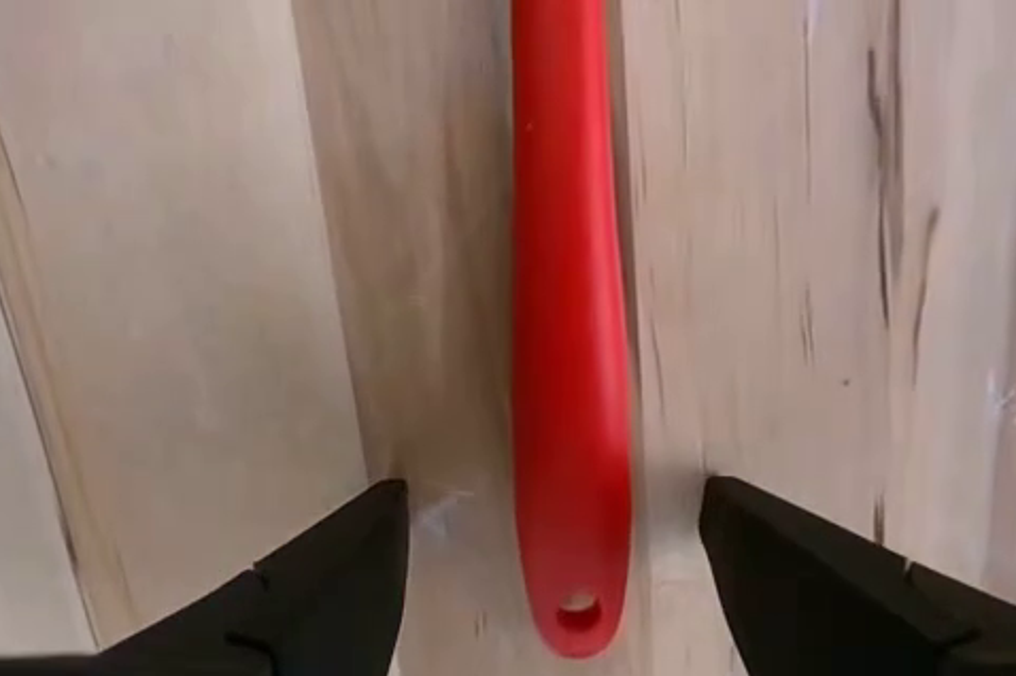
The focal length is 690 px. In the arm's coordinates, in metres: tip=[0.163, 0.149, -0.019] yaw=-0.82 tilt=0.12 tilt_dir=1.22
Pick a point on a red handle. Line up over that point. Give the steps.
Red handle: pixel (572, 489)
Going straight down, the gripper lands at: (570, 501)
Error right in the image: about -0.001 m
Error up in the image: about 0.008 m
Image right, in the arm's axes = (cos(yaw), sin(yaw)) = (cos(-0.82), sin(-0.82)) = (0.682, -0.731)
Image up, in the arm's axes = (-sin(yaw), cos(yaw)) = (0.731, 0.682)
Move = error right * image right + error up * image up = -0.001 * (0.682, -0.731) + 0.008 * (0.731, 0.682) = (0.005, 0.006) m
Goal = tip + move = (0.163, 0.149) + (0.005, 0.006) = (0.168, 0.155) m
Length of the move = sqrt(0.005^2 + 0.006^2) = 0.008 m
Already lined up (within 0.02 m)? 0.008 < 0.02, so yes
